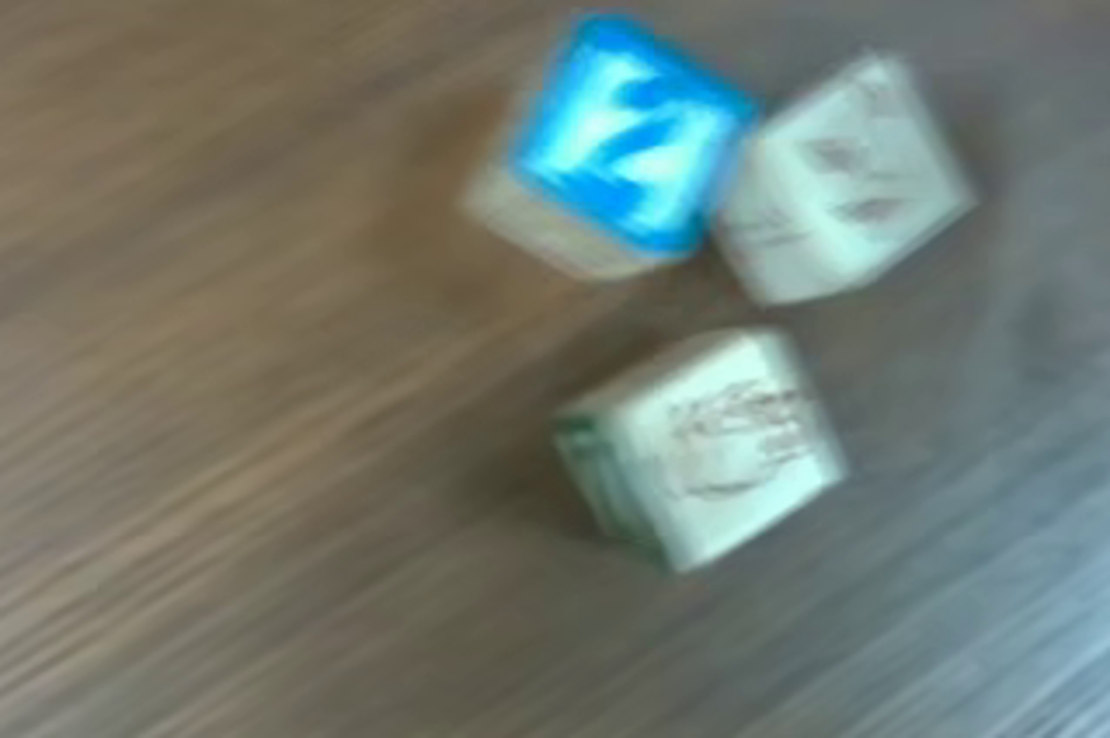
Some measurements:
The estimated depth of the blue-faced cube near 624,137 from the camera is 0.174 metres.
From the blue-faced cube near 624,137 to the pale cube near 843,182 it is 0.039 metres.
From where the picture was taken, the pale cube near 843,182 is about 0.185 metres away.
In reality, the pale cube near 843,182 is 0.044 metres wide.
